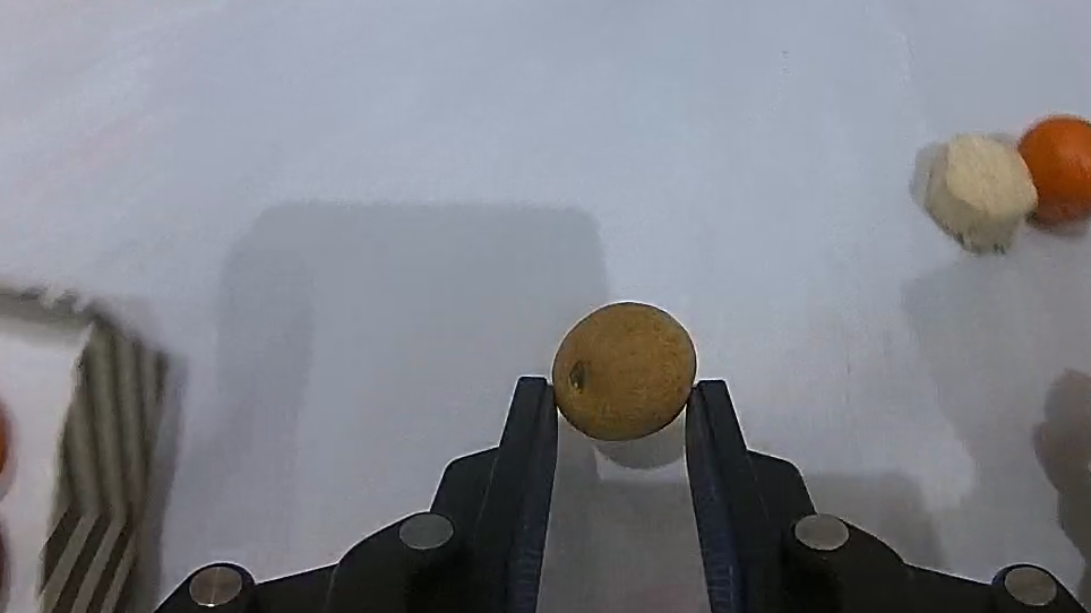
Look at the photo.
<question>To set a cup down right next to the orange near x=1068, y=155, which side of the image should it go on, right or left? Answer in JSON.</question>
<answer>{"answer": "right"}</answer>
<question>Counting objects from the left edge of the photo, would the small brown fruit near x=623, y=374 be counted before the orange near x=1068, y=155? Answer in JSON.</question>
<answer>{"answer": "yes"}</answer>
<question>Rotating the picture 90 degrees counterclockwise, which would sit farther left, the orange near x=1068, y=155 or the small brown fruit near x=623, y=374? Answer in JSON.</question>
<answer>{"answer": "the orange"}</answer>
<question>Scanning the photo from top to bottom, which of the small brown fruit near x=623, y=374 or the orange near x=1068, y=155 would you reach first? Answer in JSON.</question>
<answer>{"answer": "the orange"}</answer>
